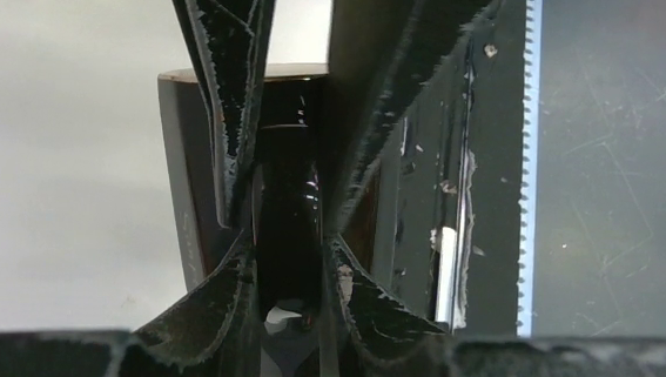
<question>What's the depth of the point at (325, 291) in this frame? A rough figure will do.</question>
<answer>~4 inches</answer>
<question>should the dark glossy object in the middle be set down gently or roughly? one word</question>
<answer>gently</answer>
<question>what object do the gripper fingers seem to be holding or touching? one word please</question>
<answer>mug</answer>
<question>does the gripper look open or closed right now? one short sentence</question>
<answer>it's mostly closed, with the fingers on either side of something dark and shiny.</answer>
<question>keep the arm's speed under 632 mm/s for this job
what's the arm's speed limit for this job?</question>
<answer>632 mm/s</answer>
